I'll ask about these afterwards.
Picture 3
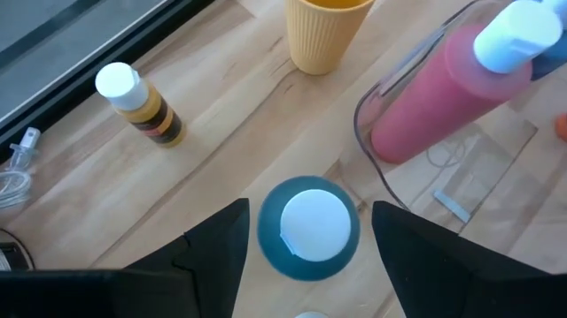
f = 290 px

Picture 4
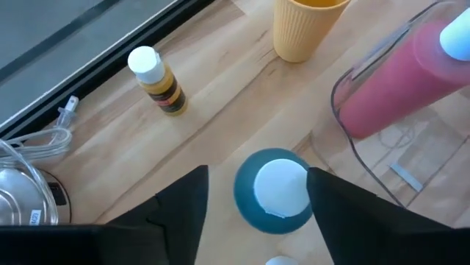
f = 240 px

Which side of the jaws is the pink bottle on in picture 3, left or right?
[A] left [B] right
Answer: [B] right
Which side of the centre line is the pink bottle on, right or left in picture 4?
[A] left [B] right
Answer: [B] right
